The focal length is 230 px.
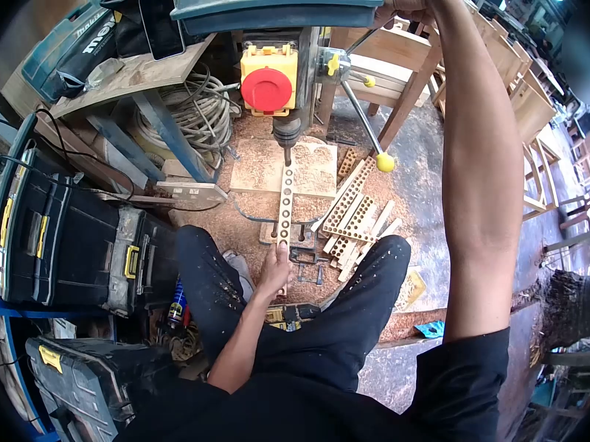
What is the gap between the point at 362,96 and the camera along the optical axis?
28.62 inches

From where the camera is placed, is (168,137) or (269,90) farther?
(168,137)

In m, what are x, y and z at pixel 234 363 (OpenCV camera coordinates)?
(-0.113, 0.261, 0.347)

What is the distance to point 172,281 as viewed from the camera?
30.26 inches

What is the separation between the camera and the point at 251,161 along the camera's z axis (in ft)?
1.752

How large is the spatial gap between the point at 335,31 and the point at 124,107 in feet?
2.842

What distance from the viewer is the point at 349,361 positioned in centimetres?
44.4

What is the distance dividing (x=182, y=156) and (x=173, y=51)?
1.316 feet

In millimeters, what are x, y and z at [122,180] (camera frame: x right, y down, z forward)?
(-799, -181, 813)

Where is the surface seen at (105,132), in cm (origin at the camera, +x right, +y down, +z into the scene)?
(-62.1, -28.2, 50.2)

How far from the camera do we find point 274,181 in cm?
52.7

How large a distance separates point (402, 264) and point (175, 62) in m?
0.691

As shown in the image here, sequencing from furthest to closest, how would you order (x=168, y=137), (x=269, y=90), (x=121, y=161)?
1. (x=121, y=161)
2. (x=168, y=137)
3. (x=269, y=90)

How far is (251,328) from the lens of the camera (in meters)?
0.383

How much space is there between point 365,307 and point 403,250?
7.07 inches

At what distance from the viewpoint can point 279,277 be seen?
16.66 inches

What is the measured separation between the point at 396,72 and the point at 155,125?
0.879m

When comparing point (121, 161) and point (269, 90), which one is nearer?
point (269, 90)

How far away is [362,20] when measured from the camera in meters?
0.115

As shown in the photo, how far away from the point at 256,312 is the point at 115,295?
46.5 cm

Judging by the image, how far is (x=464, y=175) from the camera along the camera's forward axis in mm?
138

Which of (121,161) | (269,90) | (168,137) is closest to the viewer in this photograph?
(269,90)
